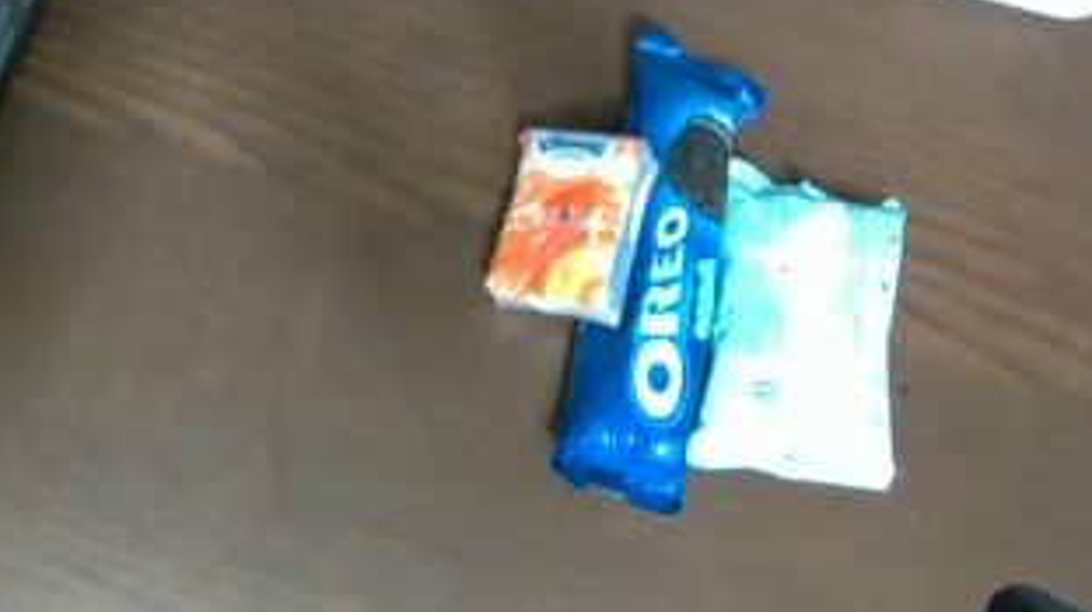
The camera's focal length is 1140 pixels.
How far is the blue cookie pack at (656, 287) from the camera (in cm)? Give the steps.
True size: about 18.4 cm
Edge pixels: (616, 492), (702, 60)
Size in the image = sqrt((702 - 616)^2 + (492 - 60)^2) = 440 px
Distance = focal length * true size / size in the image = 1140 * 18.4 / 440 = 47.7 cm
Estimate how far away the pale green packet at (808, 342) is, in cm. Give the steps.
True size: about 11.3 cm
Edge pixels: (788, 477), (830, 197)
Size in the image = sqrt((830 - 788)^2 + (477 - 197)^2) = 283 px
Distance = focal length * true size / size in the image = 1140 * 11.3 / 283 = 45.5 cm
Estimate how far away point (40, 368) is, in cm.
44.4
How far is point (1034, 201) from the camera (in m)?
0.51
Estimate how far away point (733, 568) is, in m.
0.46
